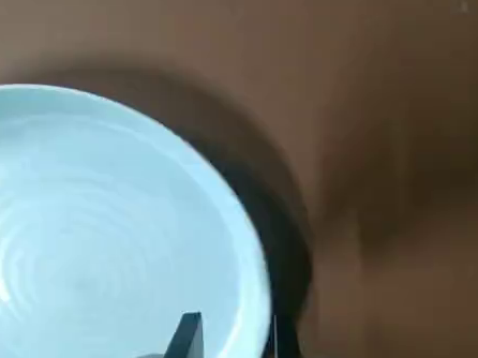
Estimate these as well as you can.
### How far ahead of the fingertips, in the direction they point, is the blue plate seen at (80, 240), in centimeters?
3.8

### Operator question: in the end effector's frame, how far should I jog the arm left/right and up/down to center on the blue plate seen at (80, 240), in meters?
0.076 left, then 0.026 up

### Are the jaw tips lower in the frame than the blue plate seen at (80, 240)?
yes

